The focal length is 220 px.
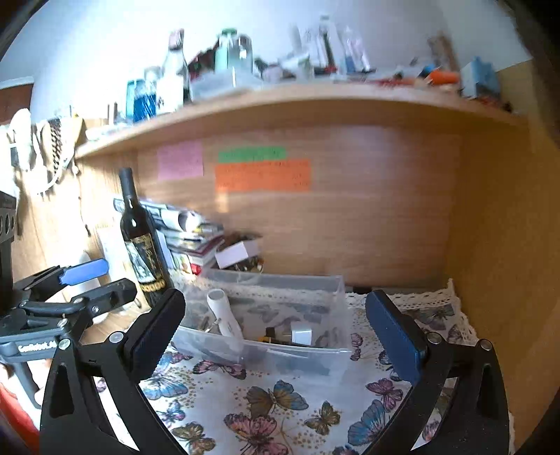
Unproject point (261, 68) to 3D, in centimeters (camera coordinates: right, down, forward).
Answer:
(-2.3, -26.0, 27.2)

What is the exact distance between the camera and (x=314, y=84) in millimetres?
160

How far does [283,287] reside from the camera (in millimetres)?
399

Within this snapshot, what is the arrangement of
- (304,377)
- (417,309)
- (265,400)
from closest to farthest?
1. (265,400)
2. (304,377)
3. (417,309)

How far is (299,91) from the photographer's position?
166mm

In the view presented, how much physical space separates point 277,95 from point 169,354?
0.374 meters

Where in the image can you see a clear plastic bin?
[336,291]

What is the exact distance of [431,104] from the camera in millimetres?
135

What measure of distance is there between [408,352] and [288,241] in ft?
1.317

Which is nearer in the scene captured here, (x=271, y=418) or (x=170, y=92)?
(x=271, y=418)

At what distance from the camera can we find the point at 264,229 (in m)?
0.466

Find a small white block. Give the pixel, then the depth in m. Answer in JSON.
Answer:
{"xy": [301, 333], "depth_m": 0.282}

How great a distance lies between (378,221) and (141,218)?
1.468 ft

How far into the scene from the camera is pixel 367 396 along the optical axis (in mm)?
197

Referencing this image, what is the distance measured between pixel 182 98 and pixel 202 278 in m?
0.326

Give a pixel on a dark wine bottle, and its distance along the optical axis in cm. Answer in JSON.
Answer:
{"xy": [142, 242], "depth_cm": 33.8}

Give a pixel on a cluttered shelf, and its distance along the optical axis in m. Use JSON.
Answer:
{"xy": [298, 102], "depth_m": 0.182}

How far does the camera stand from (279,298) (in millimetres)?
410

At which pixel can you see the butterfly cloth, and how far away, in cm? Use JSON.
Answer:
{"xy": [266, 413], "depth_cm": 19.2}

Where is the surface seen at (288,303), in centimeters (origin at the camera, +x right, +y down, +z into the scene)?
(2.4, 13.6, 39.7)

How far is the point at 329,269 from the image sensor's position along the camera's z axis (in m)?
0.456

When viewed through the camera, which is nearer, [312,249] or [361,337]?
[361,337]
